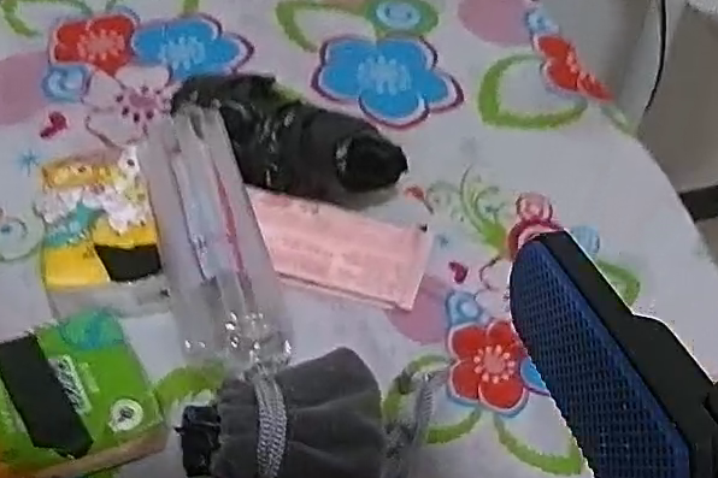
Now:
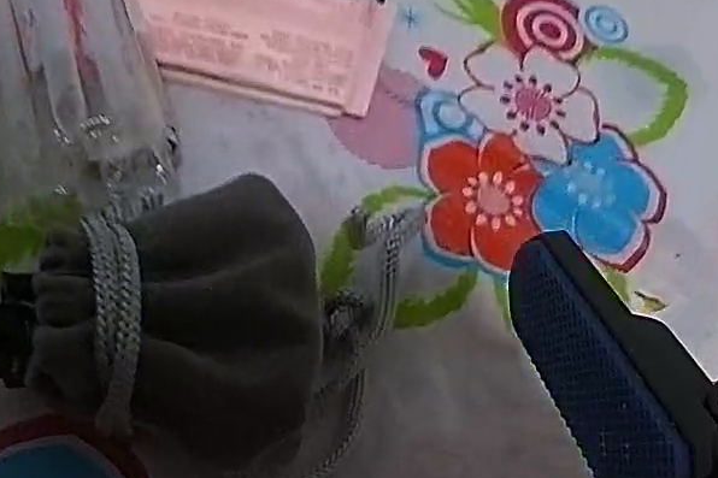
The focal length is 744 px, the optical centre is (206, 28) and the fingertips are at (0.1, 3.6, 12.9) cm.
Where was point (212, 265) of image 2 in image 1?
[322, 400]
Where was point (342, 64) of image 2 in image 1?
[396, 274]
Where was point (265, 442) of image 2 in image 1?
out of view
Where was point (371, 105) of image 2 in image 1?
[416, 302]
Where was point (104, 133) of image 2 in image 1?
[257, 322]
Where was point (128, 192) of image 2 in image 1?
[268, 357]
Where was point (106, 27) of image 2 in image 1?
[254, 253]
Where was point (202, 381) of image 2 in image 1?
[320, 465]
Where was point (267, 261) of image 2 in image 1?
[355, 398]
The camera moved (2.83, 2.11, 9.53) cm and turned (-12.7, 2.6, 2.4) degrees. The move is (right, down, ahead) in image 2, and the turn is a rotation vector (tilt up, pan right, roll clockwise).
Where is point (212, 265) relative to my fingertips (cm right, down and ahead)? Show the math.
Same point in image 1: (322, 400)
Lens distortion: too large to triangulate
Depth by eye ≈ 12.7 cm
Right of the camera ≈ 0.1 cm
Down from the camera ≈ 4.2 cm
Offset = (right, down, depth) − fingertips = (0.1, 4.2, 12.7) − (0.1, 3.6, 12.9) = (0.0, 0.6, -0.2) cm
If I closed now, would that point be between the fingertips? yes
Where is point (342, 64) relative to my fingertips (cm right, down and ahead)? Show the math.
Same point in image 1: (396, 274)
Lens distortion: too large to triangulate
Depth by eye ≈ 19.4 cm
Right of the camera = (x − centre x) × depth ÷ focal length = (342 − 206) × 19.4 ÷ 744 = 3.5 cm
Down from the camera = (y − centre y) × depth ÷ focal length = (64 − 28) × 19.4 ÷ 744 = 0.9 cm
Offset = (right, down, depth) − fingertips = (3.5, 0.9, 19.4) − (0.1, 3.6, 12.9) = (3.4, -2.7, 6.5) cm
If I closed now, would that point be between the fingertips? no
